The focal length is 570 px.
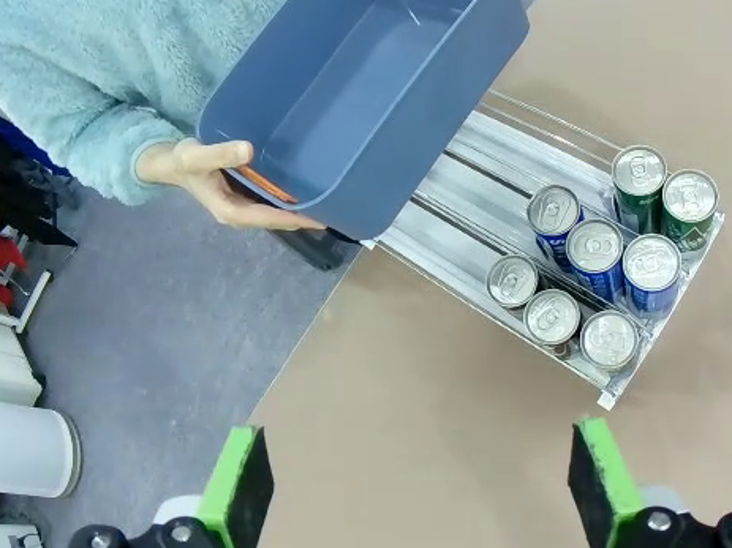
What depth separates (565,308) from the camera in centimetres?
49.1

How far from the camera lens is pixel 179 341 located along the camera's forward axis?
6.712ft

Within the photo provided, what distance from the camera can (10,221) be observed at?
2.195 meters

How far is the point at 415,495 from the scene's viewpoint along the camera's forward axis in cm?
63.4

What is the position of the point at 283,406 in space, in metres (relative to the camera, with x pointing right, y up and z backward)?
(-0.111, -0.177, -0.744)

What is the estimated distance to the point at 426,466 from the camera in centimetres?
63.6

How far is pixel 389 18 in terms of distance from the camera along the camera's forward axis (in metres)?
0.567

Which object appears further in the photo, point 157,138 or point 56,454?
point 56,454

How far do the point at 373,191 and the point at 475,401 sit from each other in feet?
0.999

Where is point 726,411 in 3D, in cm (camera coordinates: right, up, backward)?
(37.2, -14.8, -49.9)

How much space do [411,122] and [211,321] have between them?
1705 millimetres

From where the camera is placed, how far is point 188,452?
1.890m

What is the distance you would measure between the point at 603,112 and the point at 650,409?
0.362 metres

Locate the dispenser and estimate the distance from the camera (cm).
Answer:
(452,198), 70.6 cm

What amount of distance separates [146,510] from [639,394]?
1.916m

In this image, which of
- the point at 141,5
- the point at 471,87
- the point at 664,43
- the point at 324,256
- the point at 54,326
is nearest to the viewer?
the point at 471,87

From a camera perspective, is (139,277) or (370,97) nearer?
(370,97)

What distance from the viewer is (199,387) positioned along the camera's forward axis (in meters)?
1.944
